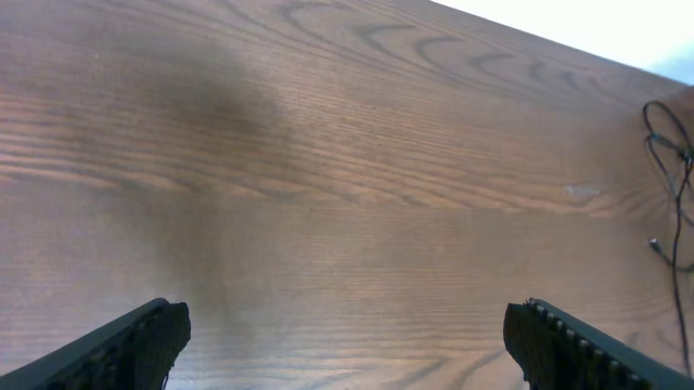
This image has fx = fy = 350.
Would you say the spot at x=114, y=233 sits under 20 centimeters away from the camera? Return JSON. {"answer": false}
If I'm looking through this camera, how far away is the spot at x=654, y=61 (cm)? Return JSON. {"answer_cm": 76.6}
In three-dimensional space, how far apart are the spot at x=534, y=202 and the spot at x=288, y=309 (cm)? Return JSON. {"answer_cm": 39.6}
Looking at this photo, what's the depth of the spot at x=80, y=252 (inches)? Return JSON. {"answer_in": 11.7}
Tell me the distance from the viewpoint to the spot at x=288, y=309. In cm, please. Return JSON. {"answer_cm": 35.0}
